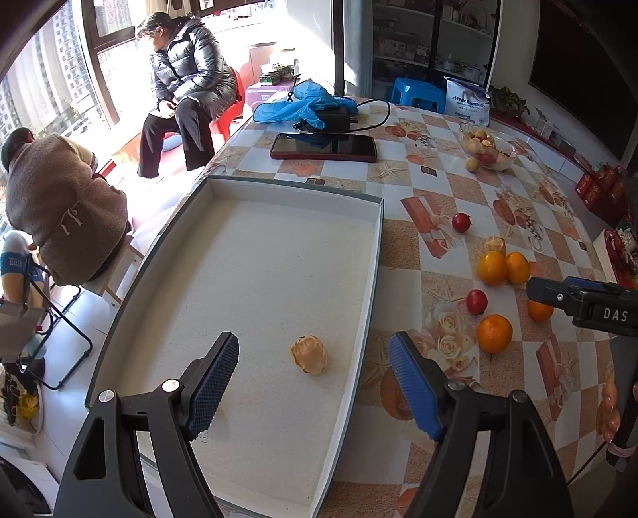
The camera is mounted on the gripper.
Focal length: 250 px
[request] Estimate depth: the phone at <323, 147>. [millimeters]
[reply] Roughly 338 millimeters.
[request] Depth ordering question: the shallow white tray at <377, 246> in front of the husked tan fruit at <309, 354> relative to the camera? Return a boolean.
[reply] False
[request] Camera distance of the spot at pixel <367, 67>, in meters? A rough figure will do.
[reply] I'd say 1.06 meters.
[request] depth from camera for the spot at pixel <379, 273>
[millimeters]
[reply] I'd estimate 228 millimeters.
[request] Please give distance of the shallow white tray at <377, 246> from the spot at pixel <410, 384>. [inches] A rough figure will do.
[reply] My estimate is 5 inches.
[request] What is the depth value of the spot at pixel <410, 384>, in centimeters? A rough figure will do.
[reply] That's 8 centimeters.
